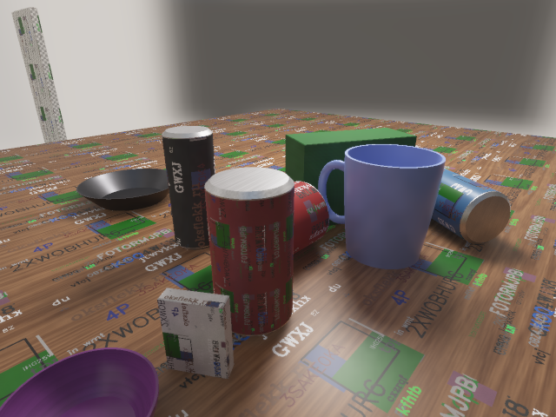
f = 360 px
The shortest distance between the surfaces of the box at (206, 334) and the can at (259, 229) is 2.6 centimetres.
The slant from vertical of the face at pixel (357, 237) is 6°.
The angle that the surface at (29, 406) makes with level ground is 60°.
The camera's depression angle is 23°.
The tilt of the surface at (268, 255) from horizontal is 90°.
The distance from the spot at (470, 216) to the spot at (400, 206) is 11.7 centimetres.
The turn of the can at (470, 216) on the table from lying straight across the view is 77°.
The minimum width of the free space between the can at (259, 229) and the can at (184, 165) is 9.4 centimetres.
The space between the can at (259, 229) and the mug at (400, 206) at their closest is 9.4 centimetres.
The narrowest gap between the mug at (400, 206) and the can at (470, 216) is 4.3 centimetres.
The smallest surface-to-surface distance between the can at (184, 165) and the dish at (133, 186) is 9.3 centimetres.
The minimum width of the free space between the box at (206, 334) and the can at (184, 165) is 15.7 centimetres.
